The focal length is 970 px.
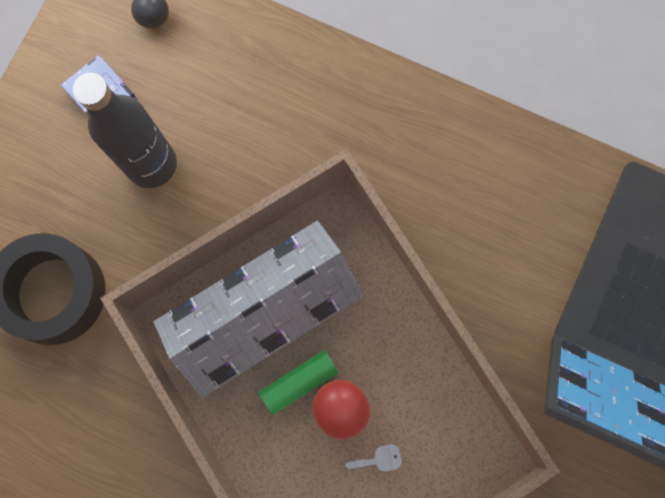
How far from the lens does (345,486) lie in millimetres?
1029

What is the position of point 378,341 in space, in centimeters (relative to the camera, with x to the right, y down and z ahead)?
(5.0, 10.1, 105.9)

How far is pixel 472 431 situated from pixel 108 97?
1.661 ft

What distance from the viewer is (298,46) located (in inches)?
44.82

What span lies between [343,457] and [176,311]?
0.775ft

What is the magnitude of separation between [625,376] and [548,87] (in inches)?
40.47

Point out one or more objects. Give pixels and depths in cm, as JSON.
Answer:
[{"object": "bottle", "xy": [126, 132], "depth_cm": 96.0}, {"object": "key", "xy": [381, 459], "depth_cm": 102.9}, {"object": "cylinder", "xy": [298, 382], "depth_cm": 102.5}]

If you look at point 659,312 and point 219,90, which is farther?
point 219,90

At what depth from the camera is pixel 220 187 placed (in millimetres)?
1108

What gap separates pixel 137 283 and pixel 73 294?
79 millimetres

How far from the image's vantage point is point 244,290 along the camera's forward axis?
1.000m

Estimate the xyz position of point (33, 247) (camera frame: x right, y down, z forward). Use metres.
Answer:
(-0.319, -0.001, 1.055)

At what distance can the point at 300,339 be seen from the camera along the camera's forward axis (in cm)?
106.4

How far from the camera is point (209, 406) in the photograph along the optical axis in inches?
41.52

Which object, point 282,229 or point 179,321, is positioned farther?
point 282,229

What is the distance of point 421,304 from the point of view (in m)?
1.064

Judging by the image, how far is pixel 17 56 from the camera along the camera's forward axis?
3.788ft
